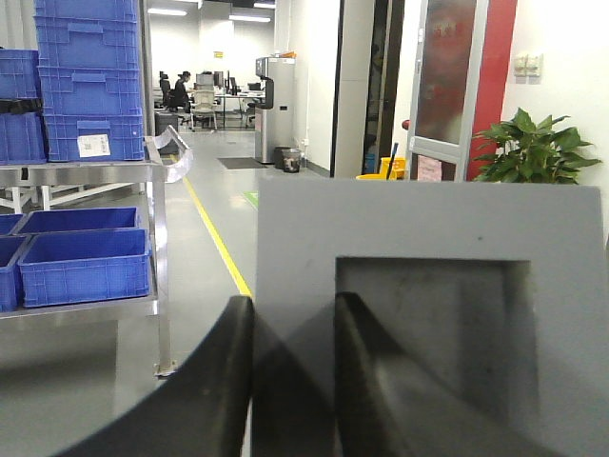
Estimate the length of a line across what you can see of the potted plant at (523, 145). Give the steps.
Physical span ~ 61.6 cm
Opposite edges: (483, 144), (587, 147)
Span in the image = sqrt((587 - 483)**2 + (147 - 144)**2) = 104 px
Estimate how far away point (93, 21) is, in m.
1.538
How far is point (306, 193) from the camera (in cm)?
11.2
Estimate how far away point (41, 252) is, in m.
1.794
